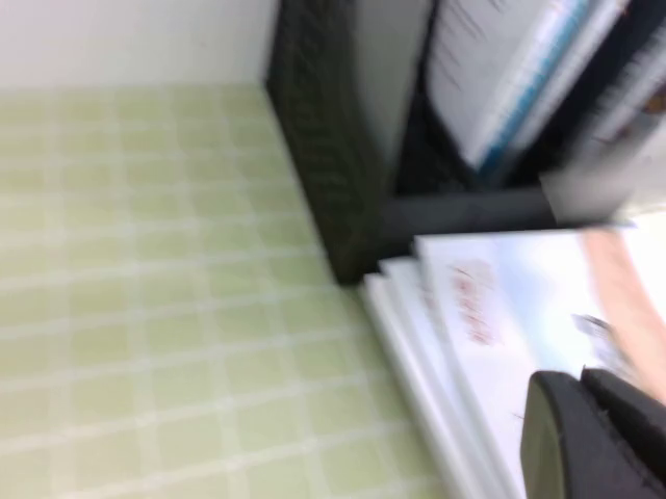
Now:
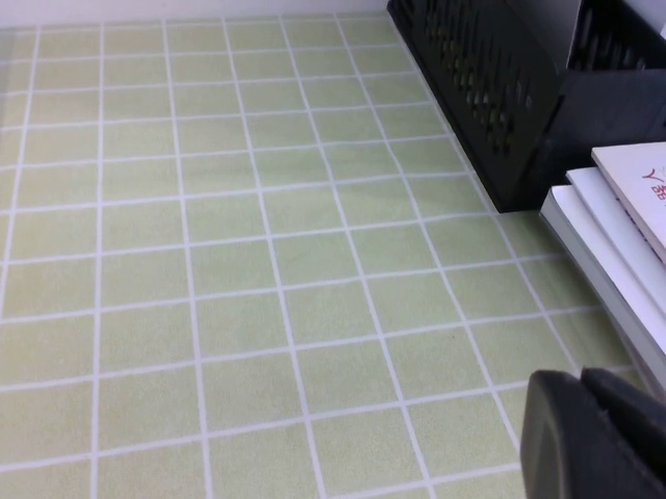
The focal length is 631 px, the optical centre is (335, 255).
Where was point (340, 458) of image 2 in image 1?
out of view
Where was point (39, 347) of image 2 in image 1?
out of view
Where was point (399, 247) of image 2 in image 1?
[253, 321]
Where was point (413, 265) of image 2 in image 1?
[263, 338]
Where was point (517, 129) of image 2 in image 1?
[350, 229]
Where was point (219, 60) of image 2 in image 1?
[106, 133]
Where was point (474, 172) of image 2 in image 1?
[321, 247]
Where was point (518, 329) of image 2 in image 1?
[340, 393]
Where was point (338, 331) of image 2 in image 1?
[195, 398]
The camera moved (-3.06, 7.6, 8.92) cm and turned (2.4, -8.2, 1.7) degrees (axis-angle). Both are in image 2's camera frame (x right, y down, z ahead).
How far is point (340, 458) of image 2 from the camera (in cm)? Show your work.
Same point in image 1: out of view, so can't triangulate
Depth ≈ 29.8 cm
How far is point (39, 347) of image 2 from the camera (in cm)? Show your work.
Same point in image 1: out of view, so can't triangulate
Depth ≈ 32.3 cm
